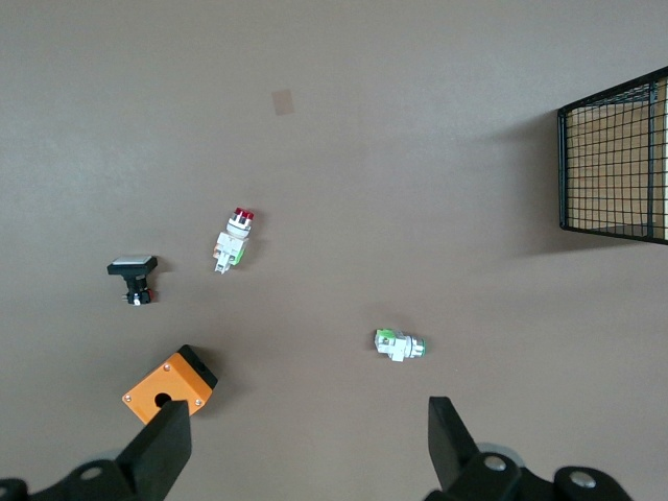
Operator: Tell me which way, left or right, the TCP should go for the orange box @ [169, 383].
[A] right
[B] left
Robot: [B]
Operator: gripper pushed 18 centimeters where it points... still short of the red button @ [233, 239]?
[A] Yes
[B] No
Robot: [A]
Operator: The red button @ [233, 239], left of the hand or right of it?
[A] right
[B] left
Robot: [B]
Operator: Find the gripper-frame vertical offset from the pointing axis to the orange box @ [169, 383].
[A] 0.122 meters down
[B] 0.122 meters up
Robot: [A]
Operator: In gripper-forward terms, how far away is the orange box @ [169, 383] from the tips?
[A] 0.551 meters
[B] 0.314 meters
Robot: [B]
